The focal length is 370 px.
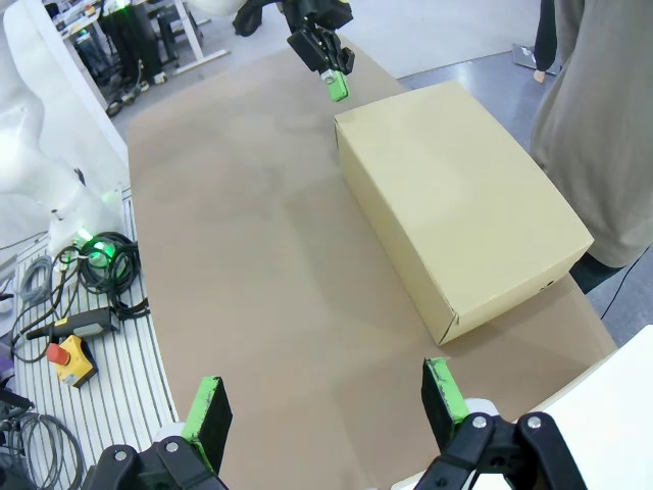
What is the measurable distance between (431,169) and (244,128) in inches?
18.30

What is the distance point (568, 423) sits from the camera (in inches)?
10.26

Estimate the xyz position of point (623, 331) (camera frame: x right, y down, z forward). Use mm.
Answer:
(1146, 281, 1055)

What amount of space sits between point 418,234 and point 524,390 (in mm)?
227

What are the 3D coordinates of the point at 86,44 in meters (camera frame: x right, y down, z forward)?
(-2.224, -2.013, 2.618)

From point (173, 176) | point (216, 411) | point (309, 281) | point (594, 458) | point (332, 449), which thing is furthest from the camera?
point (173, 176)

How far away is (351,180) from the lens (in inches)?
21.59

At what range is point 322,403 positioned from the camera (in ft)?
1.446

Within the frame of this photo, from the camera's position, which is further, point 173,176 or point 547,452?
point 173,176

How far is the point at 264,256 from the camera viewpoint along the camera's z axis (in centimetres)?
57.0

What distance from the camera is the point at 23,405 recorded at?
50.8 cm

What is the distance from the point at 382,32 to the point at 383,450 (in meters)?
2.611

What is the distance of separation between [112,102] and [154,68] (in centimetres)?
47.3

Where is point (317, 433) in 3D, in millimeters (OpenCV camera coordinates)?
(-4, 217, 425)

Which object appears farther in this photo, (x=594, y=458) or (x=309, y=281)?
(x=309, y=281)

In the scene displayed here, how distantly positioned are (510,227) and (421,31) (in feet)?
7.853

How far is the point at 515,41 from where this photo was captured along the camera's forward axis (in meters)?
1.915

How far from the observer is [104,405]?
63.2 centimetres

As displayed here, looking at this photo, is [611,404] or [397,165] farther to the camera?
[397,165]

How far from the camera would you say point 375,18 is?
7.801 feet

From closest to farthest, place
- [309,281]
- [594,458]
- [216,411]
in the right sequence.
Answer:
[216,411]
[594,458]
[309,281]

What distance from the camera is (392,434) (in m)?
0.399

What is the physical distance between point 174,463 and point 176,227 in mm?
633
